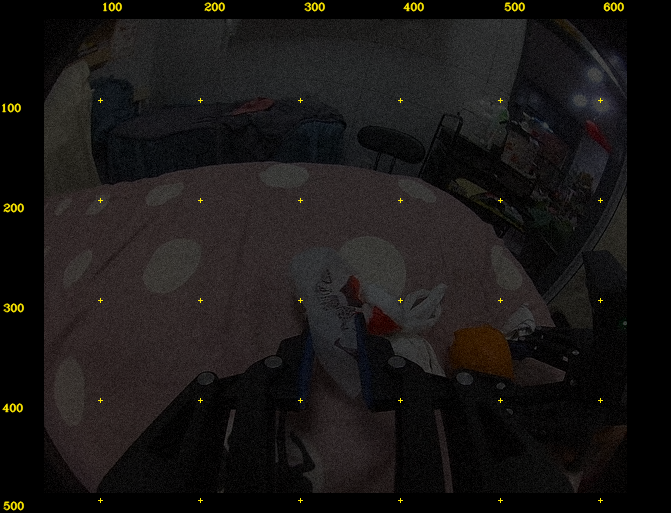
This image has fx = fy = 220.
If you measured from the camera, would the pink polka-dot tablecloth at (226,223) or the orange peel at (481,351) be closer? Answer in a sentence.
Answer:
Between the pink polka-dot tablecloth at (226,223) and the orange peel at (481,351), the one more in the foreground is the orange peel.
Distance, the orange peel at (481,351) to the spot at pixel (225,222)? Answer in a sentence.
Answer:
distance from the orange peel at (481,351) to the spot at pixel (225,222) is roughly 28.1cm
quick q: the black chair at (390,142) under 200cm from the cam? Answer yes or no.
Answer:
Yes
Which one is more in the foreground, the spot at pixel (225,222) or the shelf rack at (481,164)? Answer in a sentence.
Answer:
Of the spot at pixel (225,222) and the shelf rack at (481,164), the lower depth value goes to the spot at pixel (225,222).
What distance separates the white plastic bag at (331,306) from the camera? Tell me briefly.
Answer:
The depth of the white plastic bag at (331,306) is 12.2cm.
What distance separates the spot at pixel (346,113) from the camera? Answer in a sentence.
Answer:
The picture puts the spot at pixel (346,113) at a depth of 102.9cm.
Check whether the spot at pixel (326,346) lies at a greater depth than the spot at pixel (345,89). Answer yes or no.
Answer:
No
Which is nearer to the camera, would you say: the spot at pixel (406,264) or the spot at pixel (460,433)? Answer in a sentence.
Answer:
In the depth comparison of the spot at pixel (406,264) and the spot at pixel (460,433), the closer one is the spot at pixel (460,433).
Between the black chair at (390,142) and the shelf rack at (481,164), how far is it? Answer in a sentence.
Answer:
The distance from the shelf rack at (481,164) to the black chair at (390,142) is 44.8cm.
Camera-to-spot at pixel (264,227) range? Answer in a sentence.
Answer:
From where the picture was taken, the spot at pixel (264,227) is about 22.2cm away.
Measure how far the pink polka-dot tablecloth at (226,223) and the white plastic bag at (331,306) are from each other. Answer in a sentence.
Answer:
The distance from the pink polka-dot tablecloth at (226,223) to the white plastic bag at (331,306) is 16.9cm.
